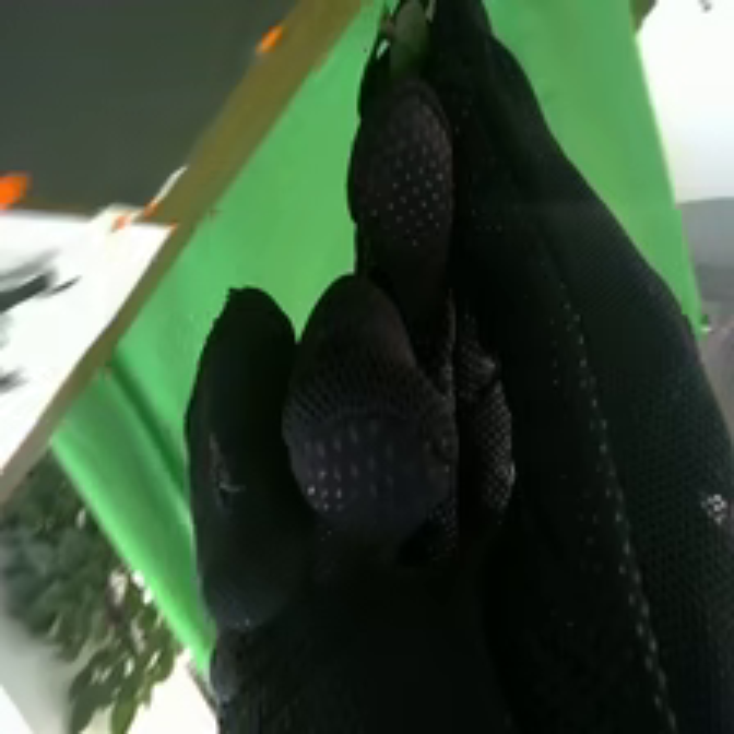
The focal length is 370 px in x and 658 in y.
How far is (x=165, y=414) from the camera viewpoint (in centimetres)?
107.2

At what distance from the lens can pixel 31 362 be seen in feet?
0.90

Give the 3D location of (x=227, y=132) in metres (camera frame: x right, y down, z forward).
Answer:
(-0.121, -0.110, 0.311)

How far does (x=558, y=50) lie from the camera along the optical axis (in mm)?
979

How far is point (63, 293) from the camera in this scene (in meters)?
0.26

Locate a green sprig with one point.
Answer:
(407, 31)

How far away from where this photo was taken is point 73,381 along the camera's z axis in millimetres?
364

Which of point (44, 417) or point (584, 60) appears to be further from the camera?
point (584, 60)

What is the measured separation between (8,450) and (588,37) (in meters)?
1.25

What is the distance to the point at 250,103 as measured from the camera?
12.26 inches

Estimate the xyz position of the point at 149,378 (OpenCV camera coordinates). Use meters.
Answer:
(-0.634, 0.023, 1.053)

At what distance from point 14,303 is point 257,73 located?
17.9cm

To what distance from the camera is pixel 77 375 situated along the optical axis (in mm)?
362

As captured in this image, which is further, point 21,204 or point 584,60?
point 584,60

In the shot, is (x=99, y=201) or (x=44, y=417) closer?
(x=99, y=201)

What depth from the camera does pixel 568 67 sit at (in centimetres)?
98.1

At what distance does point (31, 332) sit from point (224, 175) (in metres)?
0.17

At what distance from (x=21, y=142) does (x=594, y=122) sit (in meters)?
1.17
